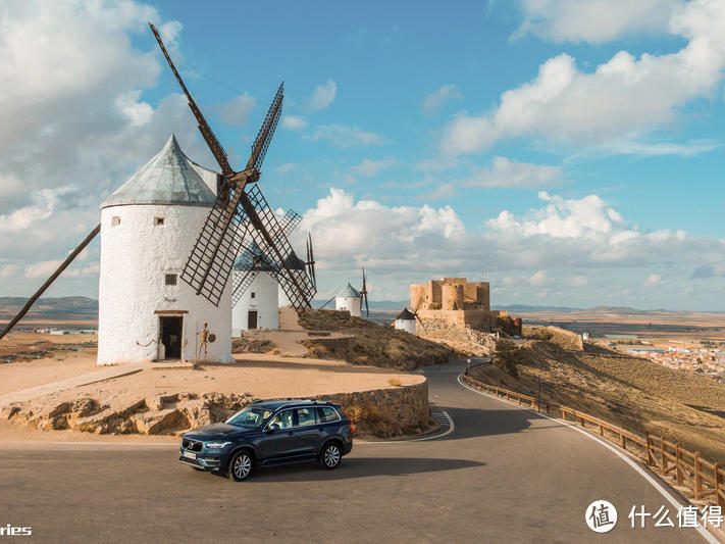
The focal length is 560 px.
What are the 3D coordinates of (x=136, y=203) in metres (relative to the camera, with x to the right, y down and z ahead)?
(-9.98, -3.00, 24.45)

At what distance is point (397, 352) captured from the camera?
49167mm

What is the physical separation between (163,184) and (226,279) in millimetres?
5189

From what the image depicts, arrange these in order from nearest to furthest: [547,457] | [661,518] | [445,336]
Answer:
[661,518] < [547,457] < [445,336]

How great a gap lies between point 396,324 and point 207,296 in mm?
53190

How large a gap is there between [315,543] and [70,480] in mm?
5364

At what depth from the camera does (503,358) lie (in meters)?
51.4

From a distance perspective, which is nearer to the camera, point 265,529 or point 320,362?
point 265,529

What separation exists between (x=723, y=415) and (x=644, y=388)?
11.0m

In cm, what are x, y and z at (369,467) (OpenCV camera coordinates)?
(16, 447, 1278)

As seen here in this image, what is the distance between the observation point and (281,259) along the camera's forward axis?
111ft

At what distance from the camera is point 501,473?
13.1 m

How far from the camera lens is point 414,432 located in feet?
67.2

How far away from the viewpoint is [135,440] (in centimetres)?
1501

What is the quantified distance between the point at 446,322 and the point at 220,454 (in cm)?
6953

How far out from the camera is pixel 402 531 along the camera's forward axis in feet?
27.9

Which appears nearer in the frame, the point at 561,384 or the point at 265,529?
the point at 265,529

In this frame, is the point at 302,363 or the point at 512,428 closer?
the point at 512,428

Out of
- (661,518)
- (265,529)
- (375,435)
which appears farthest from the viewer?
(375,435)

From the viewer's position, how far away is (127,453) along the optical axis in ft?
42.9

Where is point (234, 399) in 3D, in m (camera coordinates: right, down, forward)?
(-3.99, 3.96, 17.26)

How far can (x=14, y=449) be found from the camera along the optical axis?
12.8 metres

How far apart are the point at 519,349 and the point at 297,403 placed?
48800 millimetres
